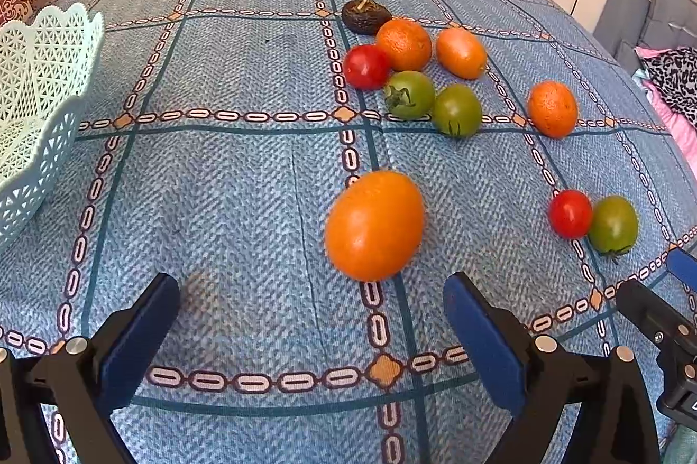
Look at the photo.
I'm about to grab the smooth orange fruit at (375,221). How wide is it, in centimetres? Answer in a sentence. Side to side, the width of the smooth orange fruit at (375,221) is about 3.4 cm.
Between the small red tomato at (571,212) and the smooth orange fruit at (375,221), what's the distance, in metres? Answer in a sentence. Measured point to point, the small red tomato at (571,212) and the smooth orange fruit at (375,221) are 0.114 m apart.
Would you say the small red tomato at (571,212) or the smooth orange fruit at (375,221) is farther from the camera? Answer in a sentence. Between the small red tomato at (571,212) and the smooth orange fruit at (375,221), the more distant from the lens is the small red tomato.
